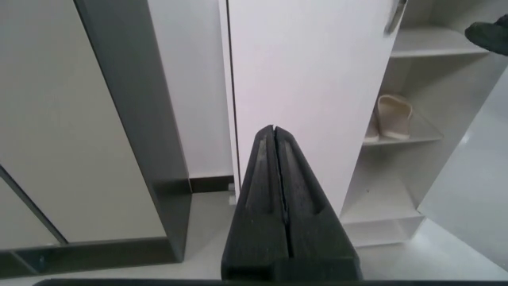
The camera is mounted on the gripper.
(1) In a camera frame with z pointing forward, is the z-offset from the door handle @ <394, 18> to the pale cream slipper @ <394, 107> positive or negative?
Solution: positive
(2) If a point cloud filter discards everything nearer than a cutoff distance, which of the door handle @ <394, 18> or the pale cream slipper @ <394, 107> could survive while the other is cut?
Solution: the pale cream slipper
